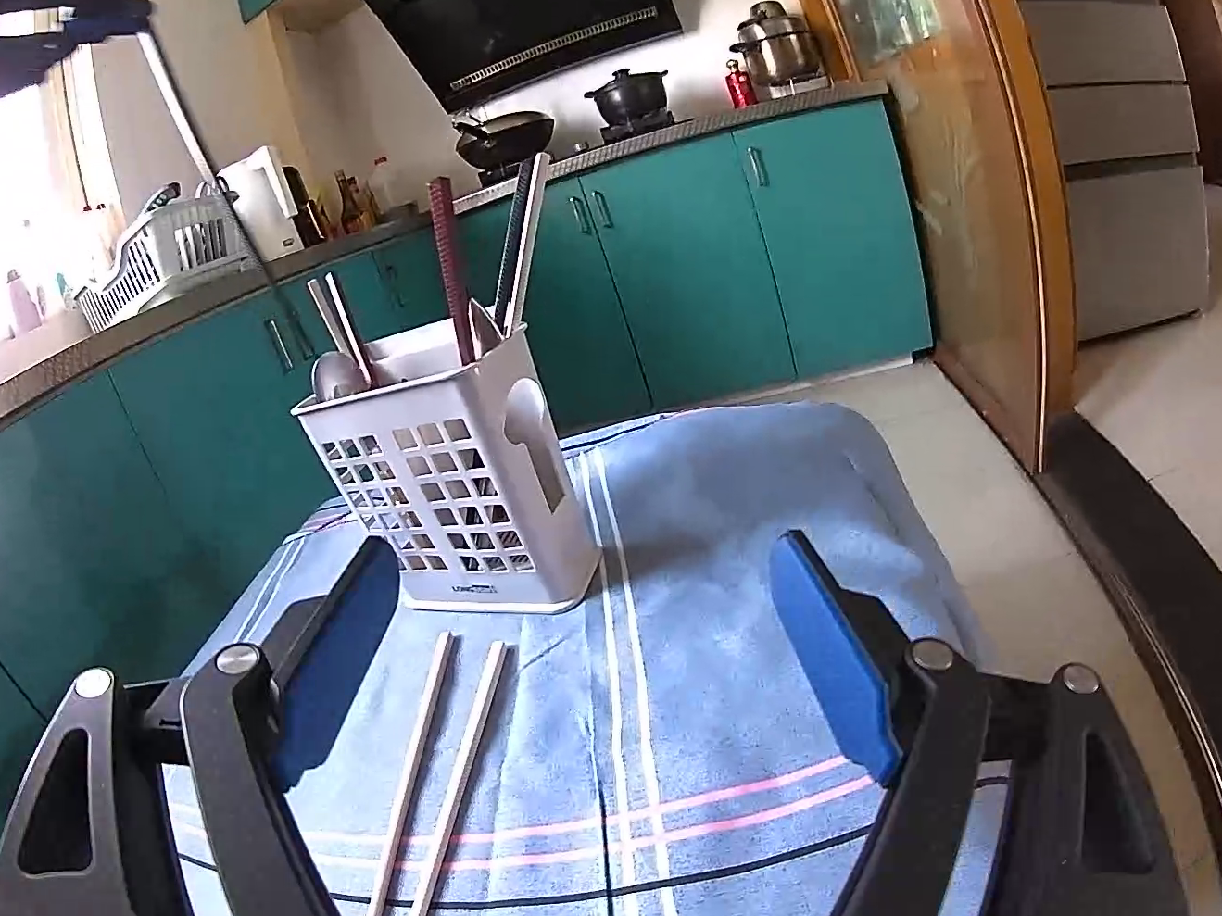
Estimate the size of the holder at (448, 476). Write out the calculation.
Physical size ≈ 18.5 cm
Edge pixels: (396, 334), (488, 610)
Apparent size = √((488 − 396)² + (610 − 334)²) = 291 px
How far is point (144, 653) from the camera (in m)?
0.518
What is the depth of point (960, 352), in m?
1.220
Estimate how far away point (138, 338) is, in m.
0.615
